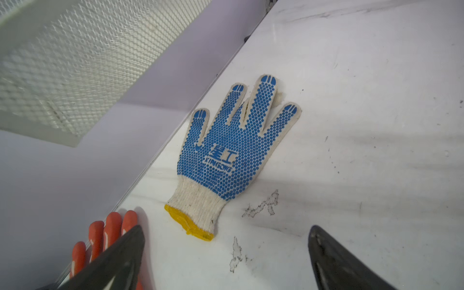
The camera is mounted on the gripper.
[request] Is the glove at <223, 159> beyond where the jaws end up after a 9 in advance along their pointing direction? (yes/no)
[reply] No.
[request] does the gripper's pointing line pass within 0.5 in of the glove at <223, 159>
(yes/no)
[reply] No.
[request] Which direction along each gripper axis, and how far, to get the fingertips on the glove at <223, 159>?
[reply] Left by 0.2 in / down by 1.1 in / forward by 4.8 in.
